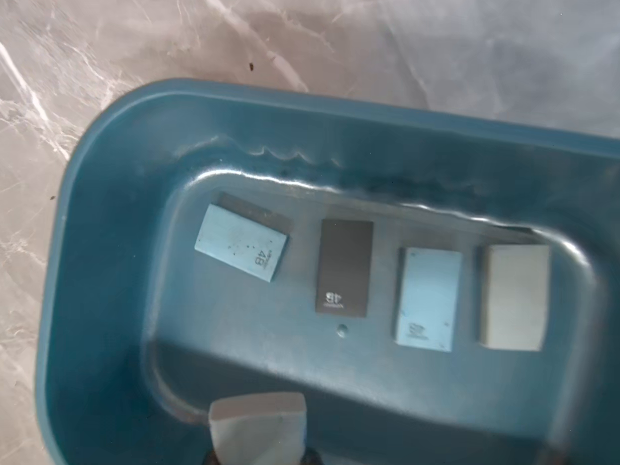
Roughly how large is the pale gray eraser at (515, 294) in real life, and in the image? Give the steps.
Real size ~ 4.4 cm
Edges: (513, 349), (517, 245)
Size in pixels = sqrt((517 - 513)**2 + (349 - 245)**2) = 104 px
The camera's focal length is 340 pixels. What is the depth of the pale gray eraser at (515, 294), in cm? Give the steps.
Distance from the camera = focal length * real size / size in pixels = 340 * 4.4 / 104 = 14.4 cm
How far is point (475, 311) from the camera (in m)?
0.162
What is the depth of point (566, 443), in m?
0.155
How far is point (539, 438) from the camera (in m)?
0.161
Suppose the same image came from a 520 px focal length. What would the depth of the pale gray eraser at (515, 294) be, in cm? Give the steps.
Distance from the camera = focal length * real size / size in pixels = 520 * 4.4 / 104 = 22.0 cm
